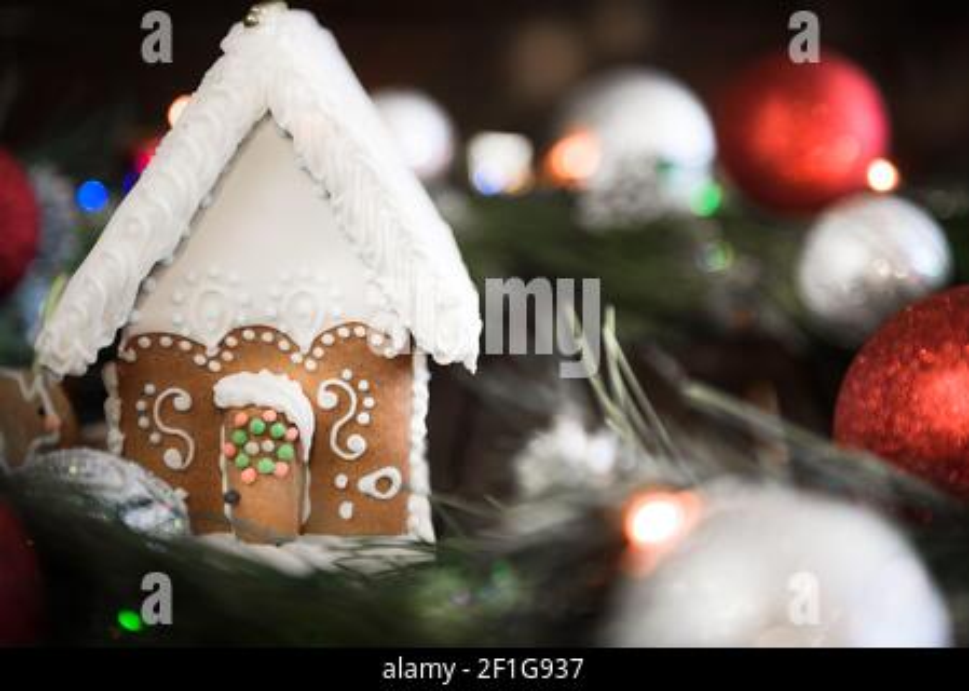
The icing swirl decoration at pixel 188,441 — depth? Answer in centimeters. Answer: It's about 47.7 centimeters away.
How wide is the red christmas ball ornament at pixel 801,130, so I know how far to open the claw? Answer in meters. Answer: Looks like 0.058 meters.
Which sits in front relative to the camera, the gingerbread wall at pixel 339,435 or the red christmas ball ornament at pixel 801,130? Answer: The gingerbread wall, it seems.
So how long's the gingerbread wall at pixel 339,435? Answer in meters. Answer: Looks like 0.068 meters.
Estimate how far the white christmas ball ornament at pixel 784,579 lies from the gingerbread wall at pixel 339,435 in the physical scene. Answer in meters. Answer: I get 0.119 meters.
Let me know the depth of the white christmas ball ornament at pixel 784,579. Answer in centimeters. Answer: Maybe 40.6 centimeters.
